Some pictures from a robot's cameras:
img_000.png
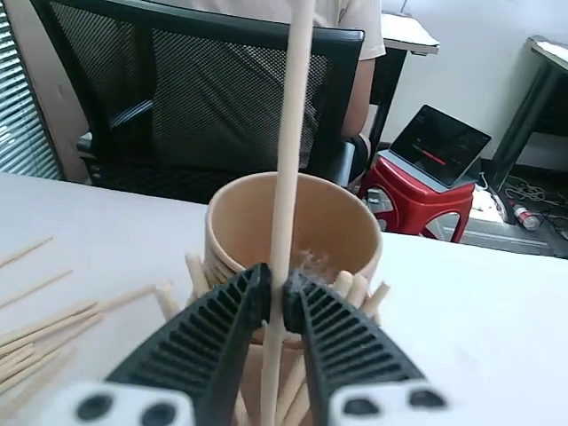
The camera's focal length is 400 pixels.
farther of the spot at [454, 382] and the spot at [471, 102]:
The spot at [471, 102].
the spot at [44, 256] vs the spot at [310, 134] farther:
The spot at [310, 134].
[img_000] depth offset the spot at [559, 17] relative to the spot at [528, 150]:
-421mm.
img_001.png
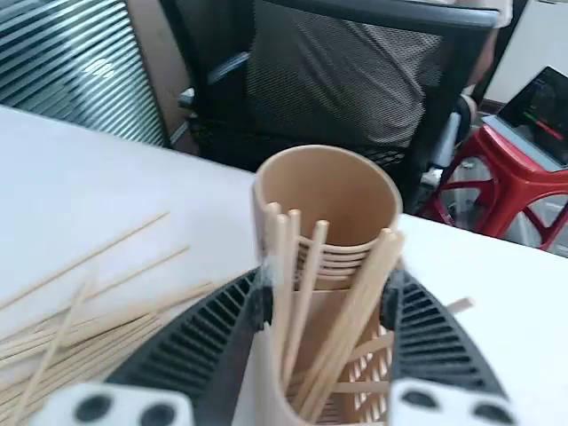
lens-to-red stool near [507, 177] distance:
1037mm.
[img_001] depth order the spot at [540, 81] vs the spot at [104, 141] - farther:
The spot at [540, 81].
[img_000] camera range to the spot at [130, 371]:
87mm.
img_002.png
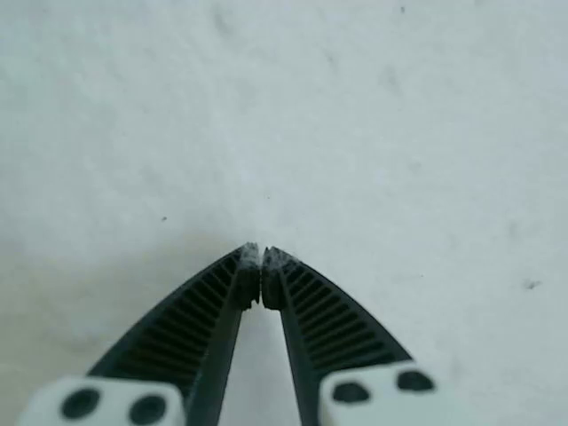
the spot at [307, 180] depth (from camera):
166mm.
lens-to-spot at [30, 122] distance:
153mm.
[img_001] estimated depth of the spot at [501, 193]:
1063mm.
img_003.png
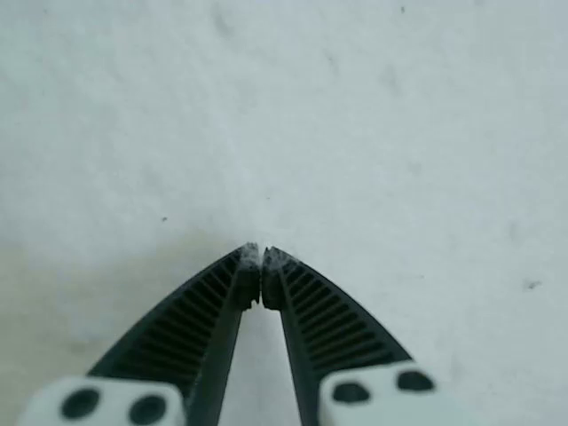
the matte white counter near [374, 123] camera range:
171mm.
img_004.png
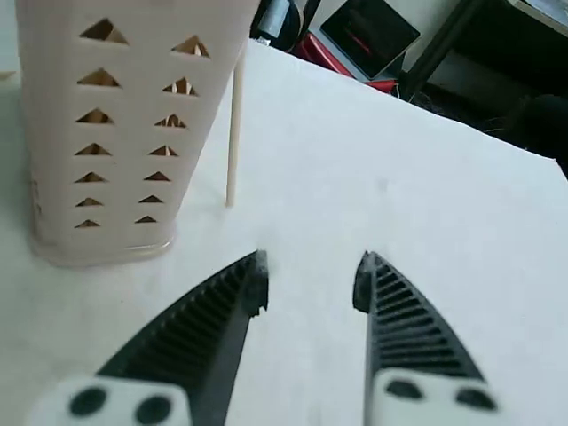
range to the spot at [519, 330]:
338mm.
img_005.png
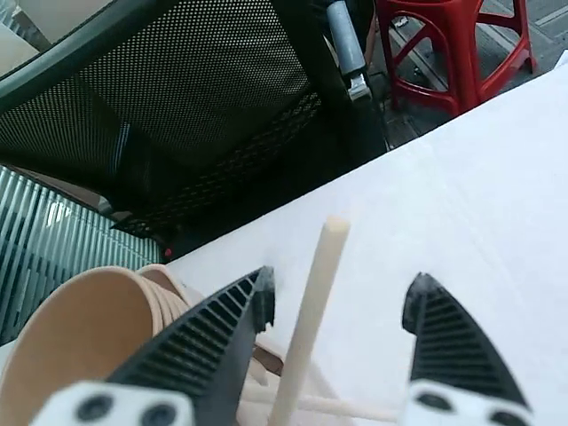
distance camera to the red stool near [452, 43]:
795mm.
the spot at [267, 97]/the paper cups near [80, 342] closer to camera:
The paper cups near [80, 342].
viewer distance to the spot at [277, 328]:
322mm.
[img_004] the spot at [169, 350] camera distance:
92mm.
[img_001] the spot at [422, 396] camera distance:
77mm.
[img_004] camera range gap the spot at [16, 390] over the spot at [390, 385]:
111mm.
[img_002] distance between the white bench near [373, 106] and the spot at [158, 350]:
128mm.
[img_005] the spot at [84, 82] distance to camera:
379mm.
